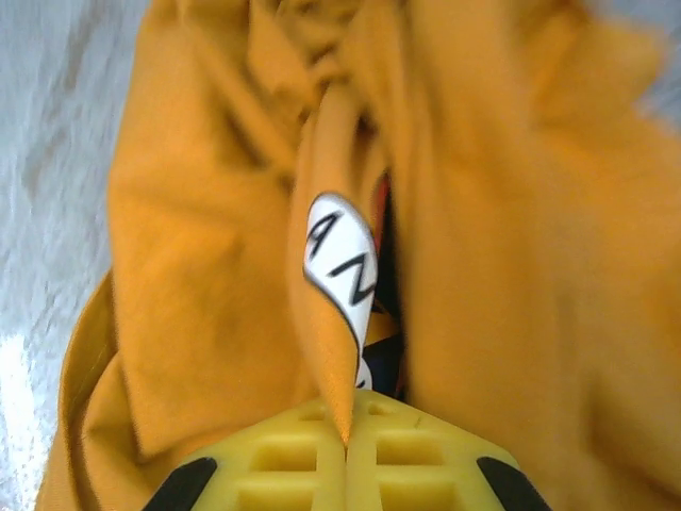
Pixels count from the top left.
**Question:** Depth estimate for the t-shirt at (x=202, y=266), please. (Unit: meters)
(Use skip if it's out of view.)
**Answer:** About 0.135 metres.

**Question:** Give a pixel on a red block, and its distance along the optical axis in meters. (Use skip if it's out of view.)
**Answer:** skip

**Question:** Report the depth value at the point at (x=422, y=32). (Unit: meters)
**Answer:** Maybe 0.134 metres.

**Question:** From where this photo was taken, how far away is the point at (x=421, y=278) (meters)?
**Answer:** 0.119 metres.

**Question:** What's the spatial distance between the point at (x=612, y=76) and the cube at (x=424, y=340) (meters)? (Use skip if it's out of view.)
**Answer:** skip

